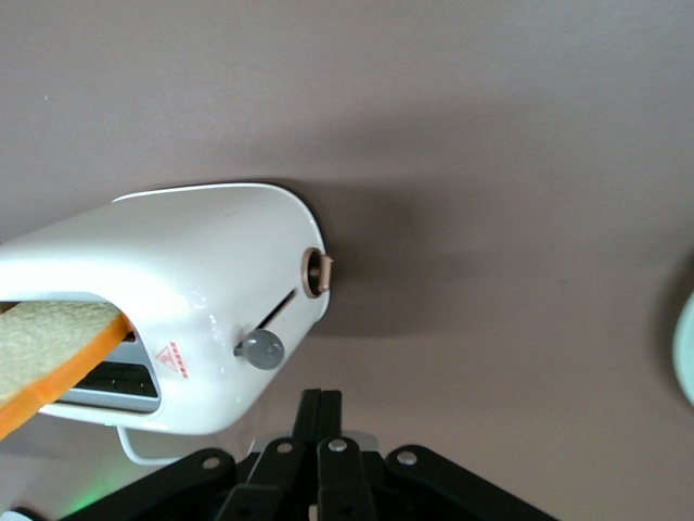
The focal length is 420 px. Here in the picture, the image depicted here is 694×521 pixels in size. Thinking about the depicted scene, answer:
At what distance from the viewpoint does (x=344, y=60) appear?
0.963ft

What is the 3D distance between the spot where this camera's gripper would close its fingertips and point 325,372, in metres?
0.263

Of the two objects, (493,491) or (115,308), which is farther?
(115,308)

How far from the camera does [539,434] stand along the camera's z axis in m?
0.365

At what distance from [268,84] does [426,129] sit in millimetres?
125

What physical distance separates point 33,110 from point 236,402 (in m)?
0.358

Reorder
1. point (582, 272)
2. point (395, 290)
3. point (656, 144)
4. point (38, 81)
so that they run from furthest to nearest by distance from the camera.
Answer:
point (38, 81) > point (395, 290) > point (582, 272) > point (656, 144)

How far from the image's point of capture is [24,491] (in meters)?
0.723

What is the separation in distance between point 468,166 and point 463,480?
24.1 centimetres

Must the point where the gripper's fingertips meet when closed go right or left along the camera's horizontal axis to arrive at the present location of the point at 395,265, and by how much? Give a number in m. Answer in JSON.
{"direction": "right", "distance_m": 0.045}

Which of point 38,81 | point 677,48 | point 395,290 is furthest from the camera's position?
point 38,81

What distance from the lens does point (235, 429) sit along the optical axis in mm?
488

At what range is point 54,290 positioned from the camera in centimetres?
23.5

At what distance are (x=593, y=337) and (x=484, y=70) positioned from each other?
21.3cm

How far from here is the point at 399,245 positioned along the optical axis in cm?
33.6

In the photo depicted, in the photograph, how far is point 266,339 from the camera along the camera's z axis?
22.4cm

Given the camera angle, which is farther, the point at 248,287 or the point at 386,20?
the point at 386,20

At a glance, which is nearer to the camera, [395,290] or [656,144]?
[656,144]

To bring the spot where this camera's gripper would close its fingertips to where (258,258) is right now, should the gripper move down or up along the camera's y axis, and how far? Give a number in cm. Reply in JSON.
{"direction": "up", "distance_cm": 5.5}

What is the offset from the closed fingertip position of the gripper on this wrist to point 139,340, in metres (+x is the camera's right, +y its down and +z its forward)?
(-0.112, -0.008, 0.083)

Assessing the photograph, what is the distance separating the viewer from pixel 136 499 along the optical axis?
0.286 ft

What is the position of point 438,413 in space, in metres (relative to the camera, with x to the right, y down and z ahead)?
(0.081, 0.141, 0.389)

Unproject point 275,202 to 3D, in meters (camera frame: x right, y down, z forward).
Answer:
(-0.056, -0.044, 0.310)

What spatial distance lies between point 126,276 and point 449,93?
230 millimetres

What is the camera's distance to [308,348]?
1.332 ft

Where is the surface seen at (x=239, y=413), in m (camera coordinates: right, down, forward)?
(-0.069, 0.092, 0.254)

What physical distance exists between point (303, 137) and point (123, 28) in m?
0.173
